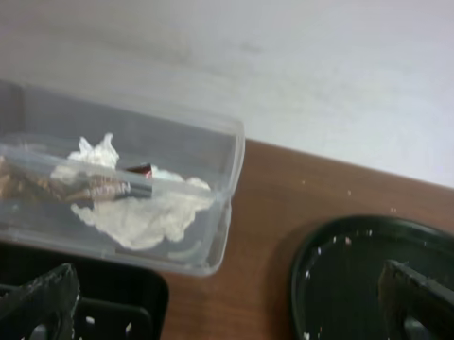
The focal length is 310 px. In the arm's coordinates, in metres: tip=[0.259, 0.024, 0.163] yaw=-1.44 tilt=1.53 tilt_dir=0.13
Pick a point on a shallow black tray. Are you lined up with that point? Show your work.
Shallow black tray: pixel (337, 267)
Going straight down, the gripper lands: below the image
Gap right in the image ≈ 0.159 m
Gap up in the image ≈ 0.189 m
Image right, in the arm's axes = (cos(yaw), sin(yaw)) = (cos(-1.44), sin(-1.44)) = (0.130, -0.991)
Image up, in the arm's axes = (-sin(yaw), cos(yaw)) = (0.991, 0.130)
Move = gap right × image right + gap up × image up = 0.159 × (0.130, -0.991) + 0.189 × (0.991, 0.130) = (0.208, -0.133) m
Target = tip + move = (0.259, 0.024) + (0.208, -0.133) = (0.467, -0.109) m
Length of the move = √(0.208² + (-0.133)²) = 0.247 m
Lined up (within 0.02 m)? 0.247 ≥ 0.02, so no
